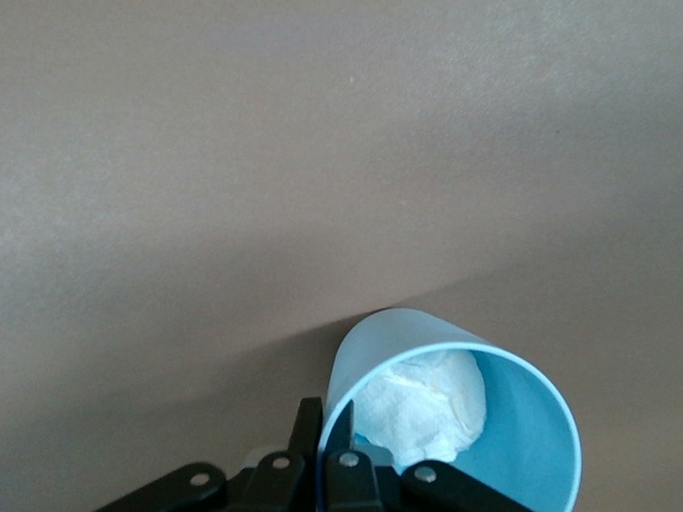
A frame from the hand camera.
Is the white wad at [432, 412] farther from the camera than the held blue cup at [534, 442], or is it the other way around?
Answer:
the white wad
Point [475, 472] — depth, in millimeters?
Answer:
169 mm
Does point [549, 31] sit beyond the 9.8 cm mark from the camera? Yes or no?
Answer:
yes
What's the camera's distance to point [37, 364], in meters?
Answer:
0.206 m
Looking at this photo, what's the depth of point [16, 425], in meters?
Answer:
0.211 m
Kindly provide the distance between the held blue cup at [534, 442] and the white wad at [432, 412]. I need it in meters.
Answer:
0.041 m
